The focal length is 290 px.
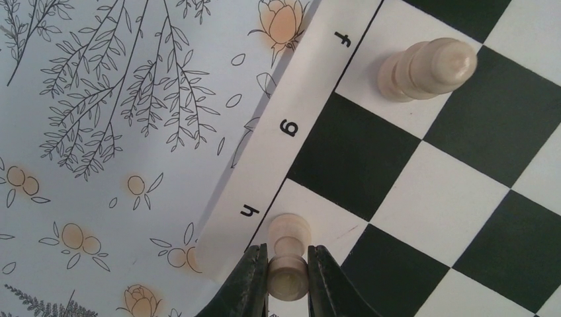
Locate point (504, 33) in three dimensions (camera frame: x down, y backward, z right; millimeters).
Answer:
(-42, -95, 75)

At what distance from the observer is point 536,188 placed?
10.3 centimetres

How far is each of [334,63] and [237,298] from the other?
82 millimetres

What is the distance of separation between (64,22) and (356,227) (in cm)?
14.3

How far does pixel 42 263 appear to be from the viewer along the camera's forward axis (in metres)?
0.14

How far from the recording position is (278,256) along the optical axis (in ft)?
0.30

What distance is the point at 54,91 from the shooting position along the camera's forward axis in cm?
12.0

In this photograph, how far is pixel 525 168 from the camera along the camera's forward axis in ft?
0.34

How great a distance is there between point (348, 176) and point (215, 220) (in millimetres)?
57

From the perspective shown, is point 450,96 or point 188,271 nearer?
point 450,96

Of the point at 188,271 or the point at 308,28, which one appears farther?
the point at 188,271

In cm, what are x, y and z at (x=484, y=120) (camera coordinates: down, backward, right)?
(-1.3, -10.1, 7.2)

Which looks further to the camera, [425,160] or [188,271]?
[188,271]

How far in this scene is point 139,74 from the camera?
11.4 cm

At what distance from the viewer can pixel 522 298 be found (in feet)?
0.36

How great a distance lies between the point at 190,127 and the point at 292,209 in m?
0.05

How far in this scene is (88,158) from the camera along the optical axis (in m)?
0.12

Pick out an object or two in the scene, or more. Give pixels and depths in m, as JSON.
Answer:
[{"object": "board", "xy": [356, 159], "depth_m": 0.108}]
